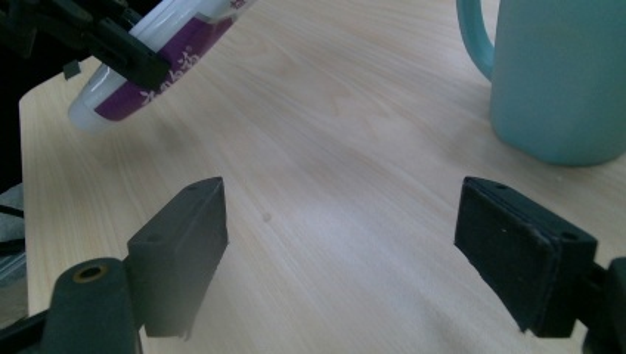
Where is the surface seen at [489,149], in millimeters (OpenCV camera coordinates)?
(105, -16, 189)

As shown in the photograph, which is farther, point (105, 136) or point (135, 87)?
point (105, 136)

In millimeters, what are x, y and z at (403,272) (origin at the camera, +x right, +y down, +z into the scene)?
(45, 48, 159)

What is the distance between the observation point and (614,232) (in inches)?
5.75

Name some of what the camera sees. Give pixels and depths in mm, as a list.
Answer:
- teal mug [561,81]: 135 mm
- tube [183,47]: 185 mm

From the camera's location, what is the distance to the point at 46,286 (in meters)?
0.211

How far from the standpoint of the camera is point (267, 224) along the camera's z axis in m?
0.197

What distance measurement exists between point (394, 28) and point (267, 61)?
0.404ft

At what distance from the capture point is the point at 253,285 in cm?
17.5

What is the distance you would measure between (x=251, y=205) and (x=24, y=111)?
0.379 metres

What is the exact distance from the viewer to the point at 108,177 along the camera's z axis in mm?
266

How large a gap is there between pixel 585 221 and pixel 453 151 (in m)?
0.072

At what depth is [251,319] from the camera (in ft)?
0.538

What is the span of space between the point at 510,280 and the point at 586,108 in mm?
108

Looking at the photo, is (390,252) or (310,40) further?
(310,40)

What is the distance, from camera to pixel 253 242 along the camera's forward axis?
192 millimetres

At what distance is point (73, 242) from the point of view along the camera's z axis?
0.755 ft

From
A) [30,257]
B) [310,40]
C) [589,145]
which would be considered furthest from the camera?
[310,40]
